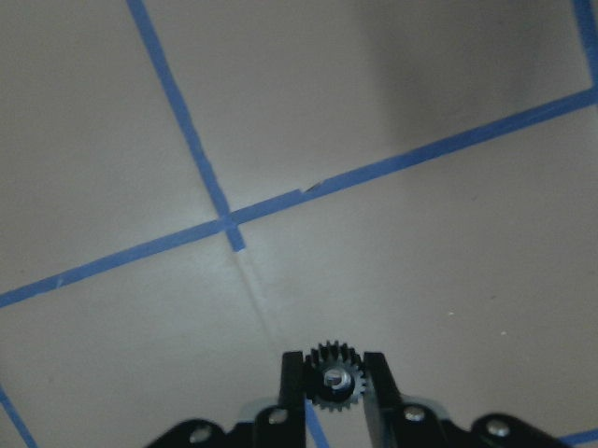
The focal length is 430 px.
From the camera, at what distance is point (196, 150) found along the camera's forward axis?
11.24 inches

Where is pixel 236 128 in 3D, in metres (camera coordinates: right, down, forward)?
(-0.041, -0.062, 0.280)

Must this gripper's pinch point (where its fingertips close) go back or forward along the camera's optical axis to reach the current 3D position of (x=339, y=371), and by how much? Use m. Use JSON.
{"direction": "back", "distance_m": 0.020}

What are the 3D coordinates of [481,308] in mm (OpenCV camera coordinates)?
(124, 58, 299)

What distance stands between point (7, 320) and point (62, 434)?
0.356 ft

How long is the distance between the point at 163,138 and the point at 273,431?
0.224 metres

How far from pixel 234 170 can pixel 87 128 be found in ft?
0.335

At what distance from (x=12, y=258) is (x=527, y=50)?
374 millimetres

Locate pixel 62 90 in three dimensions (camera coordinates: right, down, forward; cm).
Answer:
(-15.6, -8.8, 28.3)

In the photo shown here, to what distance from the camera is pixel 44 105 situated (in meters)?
0.286

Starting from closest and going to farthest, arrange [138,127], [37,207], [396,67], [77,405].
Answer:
[396,67], [138,127], [37,207], [77,405]

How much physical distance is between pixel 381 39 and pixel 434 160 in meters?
0.080

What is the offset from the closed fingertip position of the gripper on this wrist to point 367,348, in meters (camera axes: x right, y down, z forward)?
(0.037, 0.033, 0.155)

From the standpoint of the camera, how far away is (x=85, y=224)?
0.307 m

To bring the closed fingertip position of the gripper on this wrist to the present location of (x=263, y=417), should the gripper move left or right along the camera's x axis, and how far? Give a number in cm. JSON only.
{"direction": "left", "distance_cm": 2.2}

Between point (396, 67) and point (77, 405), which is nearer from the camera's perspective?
point (396, 67)

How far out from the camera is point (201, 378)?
334 millimetres

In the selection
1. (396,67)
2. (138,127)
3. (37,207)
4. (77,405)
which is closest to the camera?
(396,67)

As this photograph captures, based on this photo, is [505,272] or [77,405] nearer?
[505,272]

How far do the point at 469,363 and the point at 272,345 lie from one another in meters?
0.143

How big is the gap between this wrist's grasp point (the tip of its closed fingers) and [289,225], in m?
0.147

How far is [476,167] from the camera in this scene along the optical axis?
27.4cm

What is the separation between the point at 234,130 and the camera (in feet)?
0.919

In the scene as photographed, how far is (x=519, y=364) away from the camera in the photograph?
308 mm

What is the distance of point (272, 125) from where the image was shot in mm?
278

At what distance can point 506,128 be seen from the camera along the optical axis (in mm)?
266
